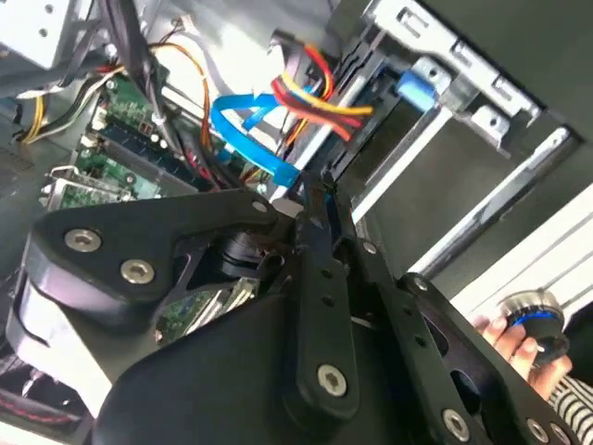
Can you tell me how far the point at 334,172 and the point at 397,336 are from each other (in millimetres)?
115

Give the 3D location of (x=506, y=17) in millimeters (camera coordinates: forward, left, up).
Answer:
(128, -75, 72)

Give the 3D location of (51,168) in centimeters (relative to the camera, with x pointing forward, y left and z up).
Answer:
(31.8, 21.3, 4.6)

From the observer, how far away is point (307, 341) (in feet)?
0.22

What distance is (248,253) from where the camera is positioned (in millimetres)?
109

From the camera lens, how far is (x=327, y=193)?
6.02 inches

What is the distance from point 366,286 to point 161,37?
27.6 cm

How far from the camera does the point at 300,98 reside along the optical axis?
6.66 inches

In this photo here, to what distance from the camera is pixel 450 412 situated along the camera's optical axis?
2.64 inches

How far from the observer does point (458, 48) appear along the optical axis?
138 millimetres

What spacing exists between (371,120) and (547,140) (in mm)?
74

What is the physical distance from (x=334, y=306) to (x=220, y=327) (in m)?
0.03

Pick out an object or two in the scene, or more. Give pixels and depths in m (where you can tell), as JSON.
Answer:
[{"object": "blue ribbon cable", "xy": [247, 126]}, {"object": "small dark connector", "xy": [329, 182], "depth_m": 0.155}]

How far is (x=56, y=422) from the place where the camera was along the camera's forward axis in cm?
29.8

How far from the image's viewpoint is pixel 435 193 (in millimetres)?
249

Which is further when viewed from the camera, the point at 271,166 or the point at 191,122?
the point at 191,122

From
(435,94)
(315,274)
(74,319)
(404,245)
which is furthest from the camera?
(404,245)

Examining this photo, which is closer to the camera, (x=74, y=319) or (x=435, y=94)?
(x=74, y=319)
